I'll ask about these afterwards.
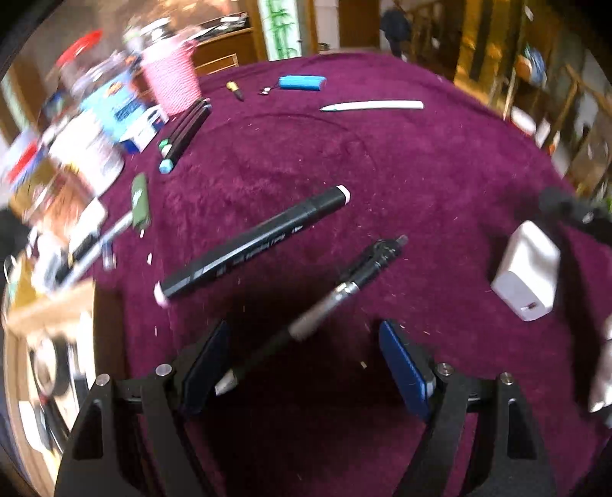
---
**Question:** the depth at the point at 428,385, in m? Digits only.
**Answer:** 0.064

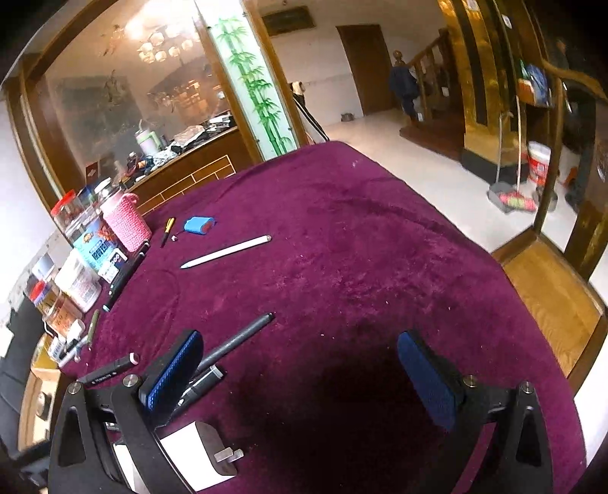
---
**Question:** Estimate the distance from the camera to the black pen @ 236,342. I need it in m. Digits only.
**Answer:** 0.193

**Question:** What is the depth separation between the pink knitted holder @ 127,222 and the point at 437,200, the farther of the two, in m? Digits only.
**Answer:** 0.999

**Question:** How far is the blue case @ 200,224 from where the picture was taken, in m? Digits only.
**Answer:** 0.379

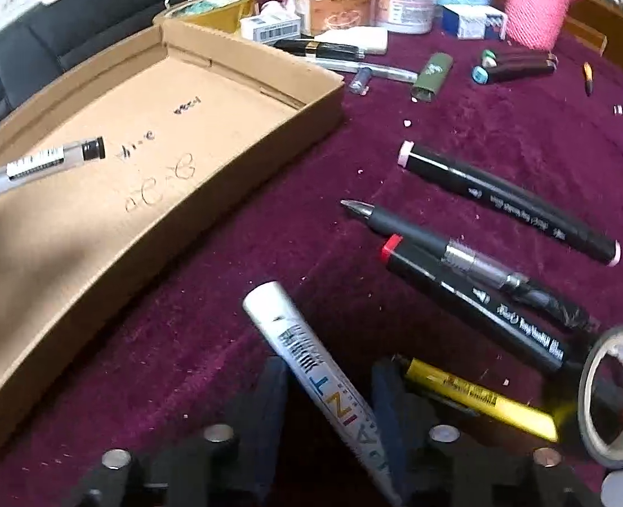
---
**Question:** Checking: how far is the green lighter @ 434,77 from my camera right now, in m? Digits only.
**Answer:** 0.237

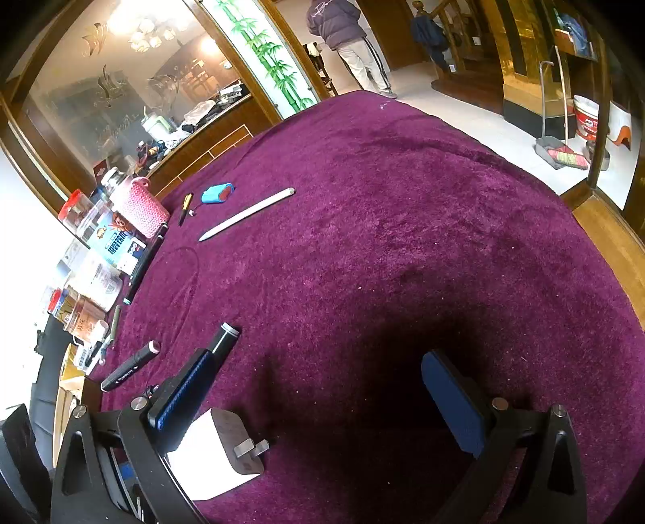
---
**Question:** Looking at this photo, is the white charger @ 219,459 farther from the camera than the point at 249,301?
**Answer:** No.

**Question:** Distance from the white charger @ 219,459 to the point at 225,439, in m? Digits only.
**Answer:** 0.013

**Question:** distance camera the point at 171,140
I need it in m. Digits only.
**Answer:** 0.884

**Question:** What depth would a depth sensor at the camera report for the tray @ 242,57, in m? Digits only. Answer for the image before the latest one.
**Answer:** 0.219

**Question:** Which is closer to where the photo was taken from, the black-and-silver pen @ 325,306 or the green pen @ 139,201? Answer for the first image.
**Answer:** black-and-silver pen

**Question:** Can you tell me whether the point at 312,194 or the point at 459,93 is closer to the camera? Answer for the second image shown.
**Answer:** point at 312,194

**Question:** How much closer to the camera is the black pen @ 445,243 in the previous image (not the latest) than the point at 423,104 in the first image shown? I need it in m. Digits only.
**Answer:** 0.111

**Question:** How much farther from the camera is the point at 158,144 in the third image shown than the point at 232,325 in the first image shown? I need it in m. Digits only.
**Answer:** 0.071

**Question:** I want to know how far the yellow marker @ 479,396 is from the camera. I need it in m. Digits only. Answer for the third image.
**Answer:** 0.113

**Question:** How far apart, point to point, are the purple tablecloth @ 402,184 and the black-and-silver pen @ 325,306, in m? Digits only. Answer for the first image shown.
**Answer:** 0.121

